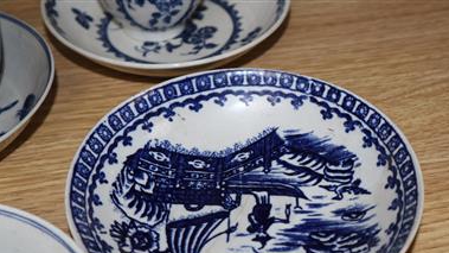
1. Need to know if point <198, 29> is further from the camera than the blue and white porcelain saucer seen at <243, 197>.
yes
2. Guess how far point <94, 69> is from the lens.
about 49.8 cm
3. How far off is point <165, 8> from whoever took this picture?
about 49.8 cm
